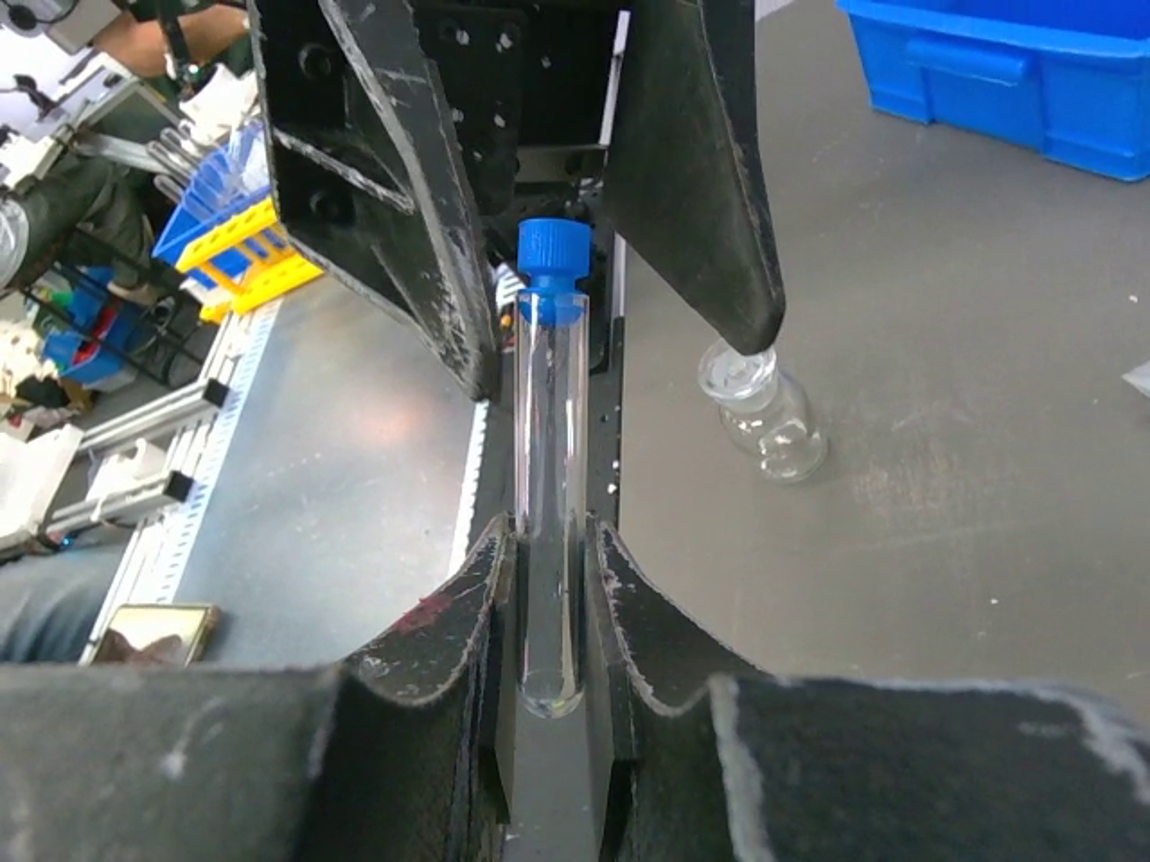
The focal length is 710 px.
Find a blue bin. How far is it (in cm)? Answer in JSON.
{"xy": [1048, 76], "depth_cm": 35.7}
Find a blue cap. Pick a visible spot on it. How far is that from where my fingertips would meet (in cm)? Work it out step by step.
Where the fingertips would meet: pixel (557, 532), depth ≈ 14.9 cm
Blue cap: pixel (552, 243), depth ≈ 11.7 cm
Forward = object depth − fingertip depth = 11.7 − 14.9 = -3.2 cm
Right of the fingertips ≈ 0.0 cm
Down from the fingertips ≈ -5.2 cm
Total distance = √(forward² + right² + down²) = √((-3.2)² + 0.0² + (-5.2)²) = 6.1 cm
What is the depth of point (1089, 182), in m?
0.384
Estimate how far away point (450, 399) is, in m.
0.581
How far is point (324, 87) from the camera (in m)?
0.148
